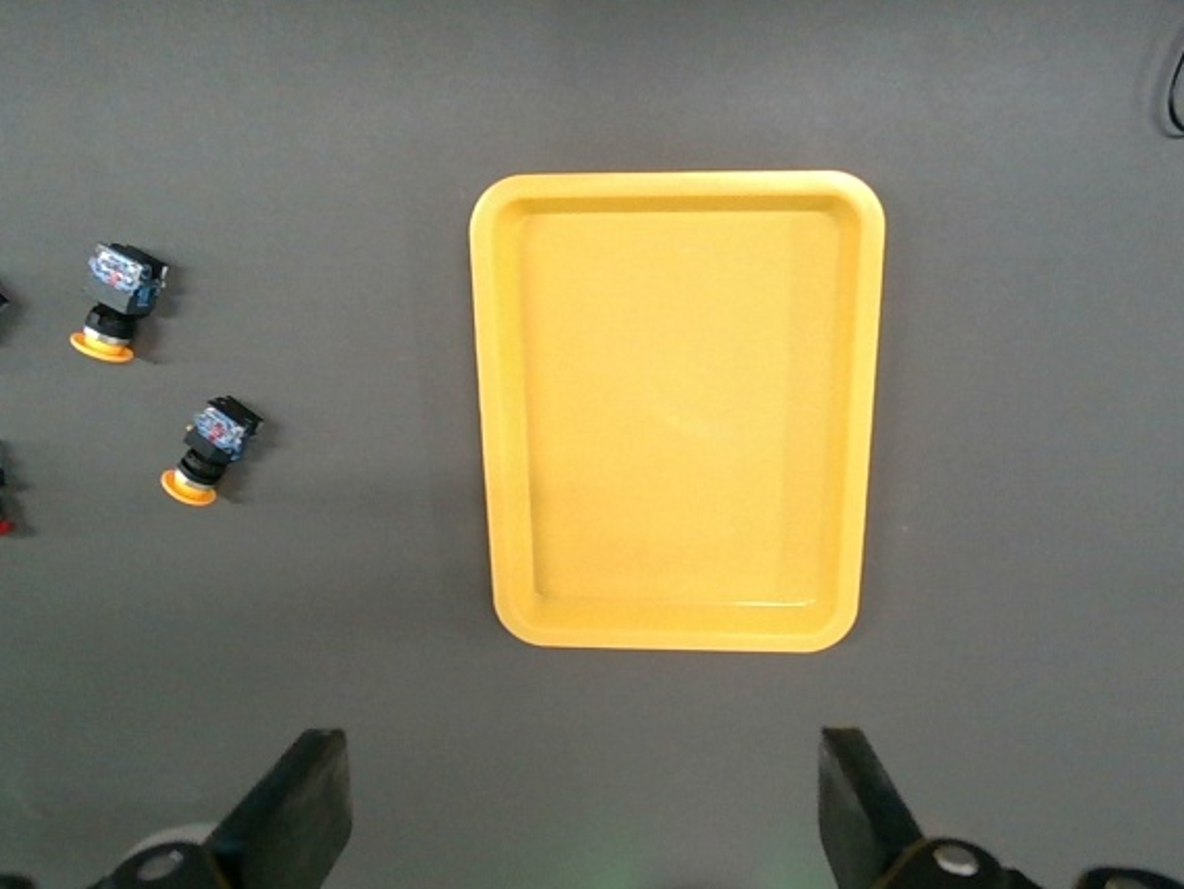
* **the yellow tray measured width (mm):** 269
* **camera range to the yellow-capped buttons (mm):** 560
* **depth reading for the yellow tray (mm):** 573
